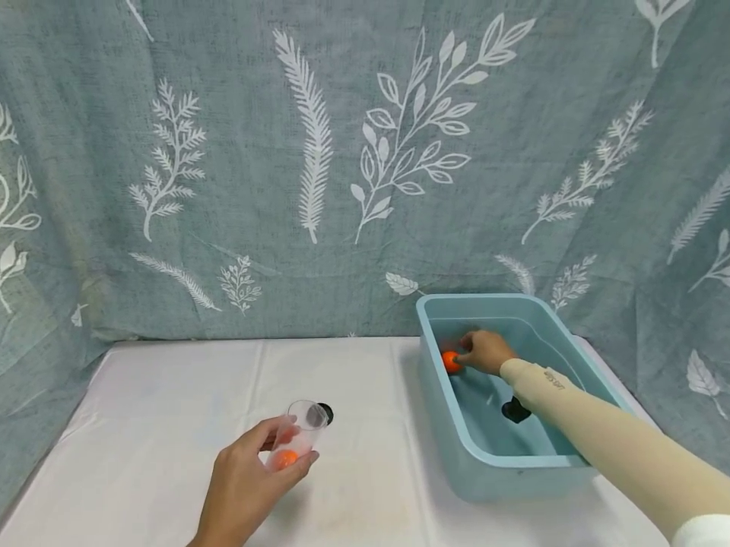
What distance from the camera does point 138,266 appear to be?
24.17 inches

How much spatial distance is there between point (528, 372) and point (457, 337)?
21.6 centimetres

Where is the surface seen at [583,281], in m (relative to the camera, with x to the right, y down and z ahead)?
(0.425, 0.017, 0.762)

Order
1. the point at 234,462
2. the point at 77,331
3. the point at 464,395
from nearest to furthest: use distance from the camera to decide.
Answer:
the point at 234,462
the point at 77,331
the point at 464,395

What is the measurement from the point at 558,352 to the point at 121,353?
78.5 centimetres

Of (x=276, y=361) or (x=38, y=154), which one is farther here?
(x=276, y=361)

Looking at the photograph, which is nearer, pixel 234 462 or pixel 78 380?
pixel 234 462

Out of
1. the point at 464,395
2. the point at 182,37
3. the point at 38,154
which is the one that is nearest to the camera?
the point at 182,37

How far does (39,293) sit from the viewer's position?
1.535ft

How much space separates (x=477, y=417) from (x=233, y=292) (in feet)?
1.628

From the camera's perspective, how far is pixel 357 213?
1.967 ft

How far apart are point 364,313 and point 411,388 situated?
179 mm

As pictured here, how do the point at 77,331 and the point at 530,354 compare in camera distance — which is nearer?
the point at 77,331

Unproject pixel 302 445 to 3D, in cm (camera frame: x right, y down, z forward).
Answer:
(-7.9, 24.1, 47.3)

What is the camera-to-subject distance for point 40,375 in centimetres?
49.5

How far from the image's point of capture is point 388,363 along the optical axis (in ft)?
2.452

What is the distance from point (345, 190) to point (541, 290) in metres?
0.465

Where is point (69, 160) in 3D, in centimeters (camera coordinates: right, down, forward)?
(-41.3, -17.6, 50.1)

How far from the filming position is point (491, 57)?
0.482m

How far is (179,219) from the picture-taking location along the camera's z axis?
1.892 ft

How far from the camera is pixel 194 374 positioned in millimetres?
670

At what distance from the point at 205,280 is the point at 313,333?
0.813 ft

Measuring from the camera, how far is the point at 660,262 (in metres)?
0.674
